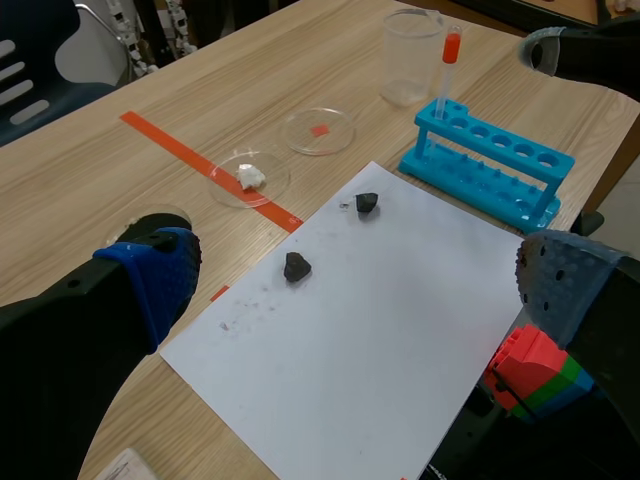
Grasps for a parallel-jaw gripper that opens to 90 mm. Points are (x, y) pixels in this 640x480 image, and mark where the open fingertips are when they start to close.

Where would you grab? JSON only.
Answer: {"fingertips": [[424, 65], [472, 64]]}

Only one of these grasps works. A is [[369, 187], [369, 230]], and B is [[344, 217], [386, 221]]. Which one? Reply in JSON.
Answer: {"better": "A", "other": "slips"}

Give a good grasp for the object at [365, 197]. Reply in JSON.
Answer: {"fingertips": [[345, 206], [387, 209]]}

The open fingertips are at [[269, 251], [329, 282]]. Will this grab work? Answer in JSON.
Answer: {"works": true}

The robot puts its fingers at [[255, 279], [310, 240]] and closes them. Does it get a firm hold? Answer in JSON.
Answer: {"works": false, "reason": "slips"}

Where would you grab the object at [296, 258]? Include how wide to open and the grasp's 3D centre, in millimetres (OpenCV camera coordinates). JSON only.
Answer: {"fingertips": [[274, 279], [318, 262]], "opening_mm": 44, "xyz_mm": [-25, 22, 363]}

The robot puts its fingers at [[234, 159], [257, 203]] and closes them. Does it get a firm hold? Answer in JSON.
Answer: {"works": true}

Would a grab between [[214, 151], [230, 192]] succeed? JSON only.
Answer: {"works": false, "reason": "misses"}

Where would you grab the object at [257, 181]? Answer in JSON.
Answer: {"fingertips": [[249, 160], [251, 200]]}

